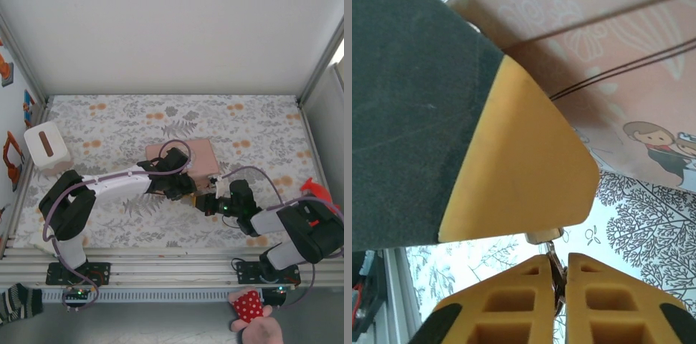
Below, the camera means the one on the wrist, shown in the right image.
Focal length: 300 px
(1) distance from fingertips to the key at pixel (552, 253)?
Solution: About 1 cm
